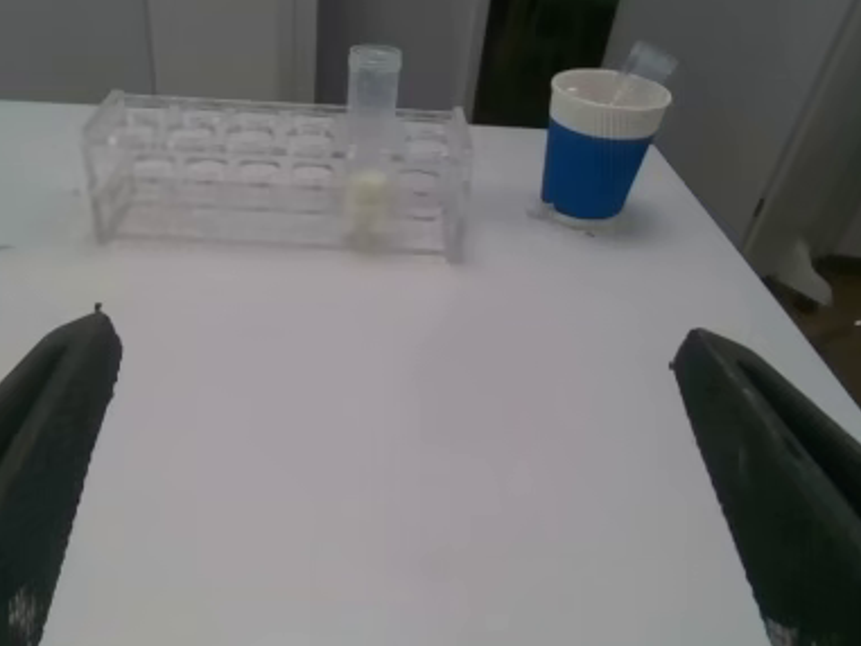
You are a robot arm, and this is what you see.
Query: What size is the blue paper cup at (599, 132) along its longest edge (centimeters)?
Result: About 10.2 centimeters.
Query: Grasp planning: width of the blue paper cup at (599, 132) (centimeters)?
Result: About 6.3 centimeters.
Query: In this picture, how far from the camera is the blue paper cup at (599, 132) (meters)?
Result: About 0.471 meters.
